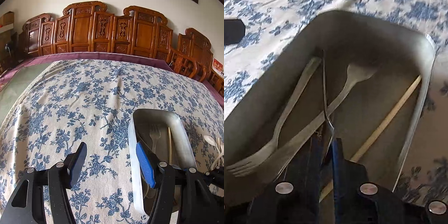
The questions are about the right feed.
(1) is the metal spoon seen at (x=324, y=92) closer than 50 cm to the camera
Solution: yes
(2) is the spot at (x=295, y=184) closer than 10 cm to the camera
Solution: yes
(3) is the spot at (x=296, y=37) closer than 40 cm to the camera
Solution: yes
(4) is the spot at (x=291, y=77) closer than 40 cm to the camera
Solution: yes
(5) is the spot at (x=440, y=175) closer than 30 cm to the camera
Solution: yes
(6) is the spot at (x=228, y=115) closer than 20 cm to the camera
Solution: yes
